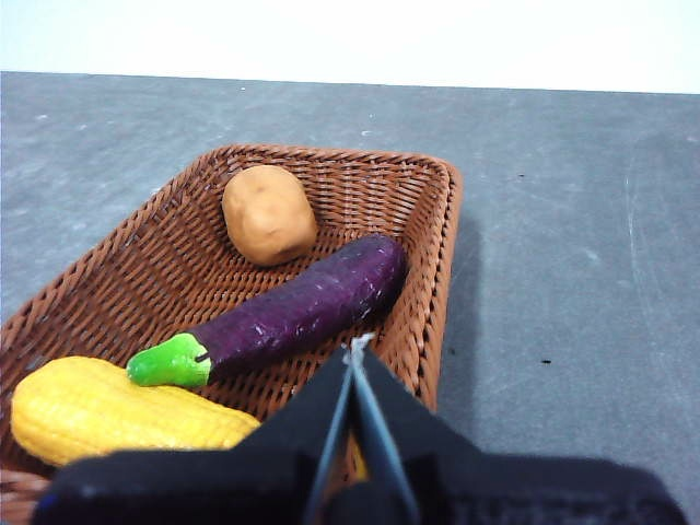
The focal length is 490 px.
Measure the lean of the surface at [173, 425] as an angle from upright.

Approx. 82 deg.

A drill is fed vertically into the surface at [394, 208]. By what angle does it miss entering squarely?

Approx. 66 deg.

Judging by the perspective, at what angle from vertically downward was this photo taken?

Approx. 54 deg.

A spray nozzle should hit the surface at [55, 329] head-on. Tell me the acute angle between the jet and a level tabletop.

Approx. 20 deg.

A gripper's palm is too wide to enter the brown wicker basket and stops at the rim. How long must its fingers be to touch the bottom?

Approx. 2.1 inches.

